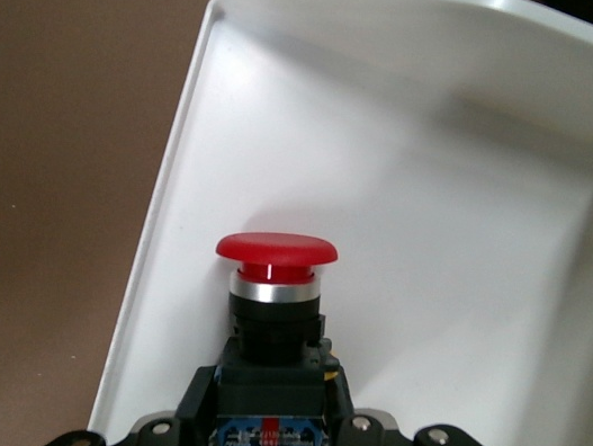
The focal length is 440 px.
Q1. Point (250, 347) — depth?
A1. Approximately 5.3 inches.

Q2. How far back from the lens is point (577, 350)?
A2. Maybe 6.8 inches.

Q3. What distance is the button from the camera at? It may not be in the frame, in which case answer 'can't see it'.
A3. Maybe 5.1 inches.

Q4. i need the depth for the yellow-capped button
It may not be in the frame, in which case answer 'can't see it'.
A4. can't see it

